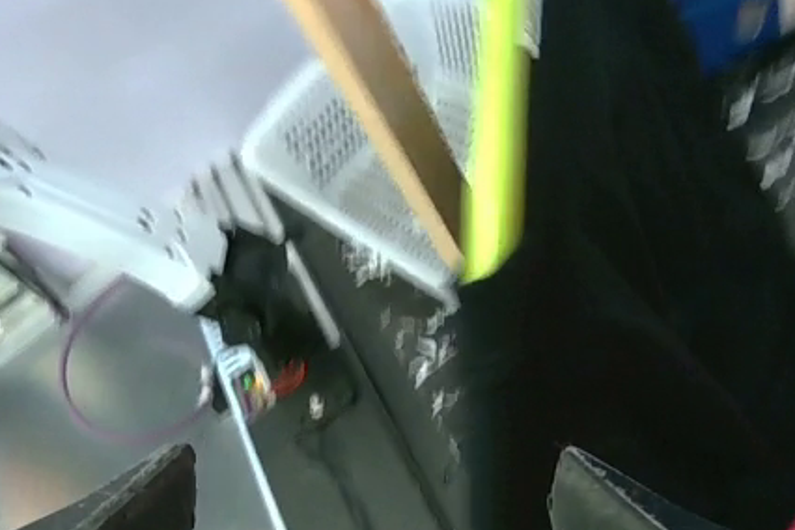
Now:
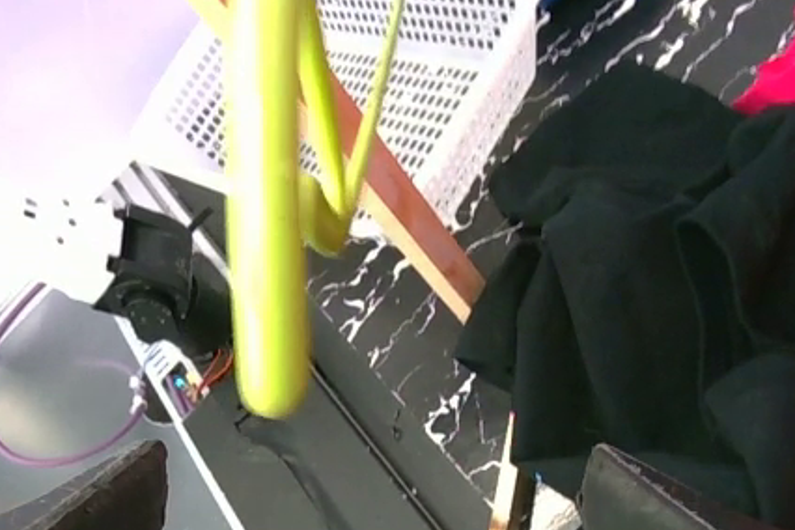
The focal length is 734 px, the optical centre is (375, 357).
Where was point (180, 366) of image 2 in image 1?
[251, 369]
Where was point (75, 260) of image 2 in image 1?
[181, 270]
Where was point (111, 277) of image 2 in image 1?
[211, 288]
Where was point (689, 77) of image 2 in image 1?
[784, 208]
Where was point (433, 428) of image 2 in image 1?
hidden
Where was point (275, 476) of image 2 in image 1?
[326, 497]
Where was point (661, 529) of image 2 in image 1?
on the gripper
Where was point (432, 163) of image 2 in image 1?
hidden
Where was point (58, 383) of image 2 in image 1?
[132, 358]
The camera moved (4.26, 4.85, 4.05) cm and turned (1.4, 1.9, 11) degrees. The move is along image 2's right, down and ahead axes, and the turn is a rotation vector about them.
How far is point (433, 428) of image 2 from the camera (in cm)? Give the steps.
Same point in image 1: hidden, so can't triangulate
Depth by eye ≈ 54.5 cm
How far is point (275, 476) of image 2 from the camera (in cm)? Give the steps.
Same point in image 1: (326, 497)
Lens distortion: small
Without the rotation = (326, 497) rotated by (-1.4, -1.9, -11) degrees = (331, 525)
Disparity in x = 331 - 275 = 56 px
Pixels from centre = 331 - 375 = -44 px
Depth = (focal length * move right - pixels from centre * move ahead) / disparity = (734 * 4.26 - (-44) * 4.05) / 56 = (3126.84 - (-178.2)) / 56 = 3305.04 / 56 = 59.0 cm
